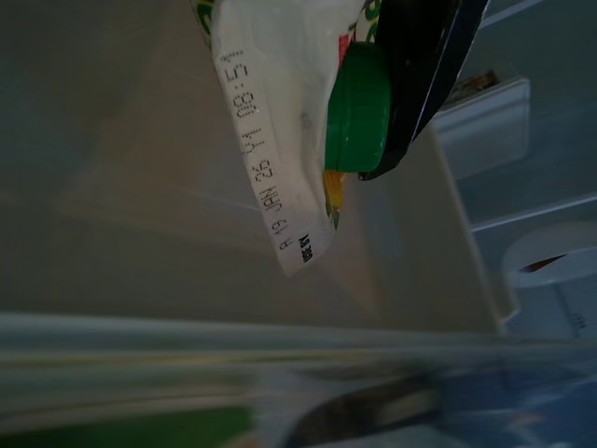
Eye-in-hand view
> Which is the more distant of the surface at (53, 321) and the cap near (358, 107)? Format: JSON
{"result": "surface at (53, 321)"}
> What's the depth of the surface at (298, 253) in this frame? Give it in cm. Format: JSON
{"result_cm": 7.6}
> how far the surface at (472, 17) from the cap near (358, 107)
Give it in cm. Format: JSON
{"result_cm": 2.3}
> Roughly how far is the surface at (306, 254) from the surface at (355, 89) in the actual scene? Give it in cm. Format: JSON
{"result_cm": 3.3}
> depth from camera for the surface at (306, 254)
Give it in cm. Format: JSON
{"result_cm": 7.8}
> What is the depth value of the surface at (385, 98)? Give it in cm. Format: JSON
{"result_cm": 6.8}
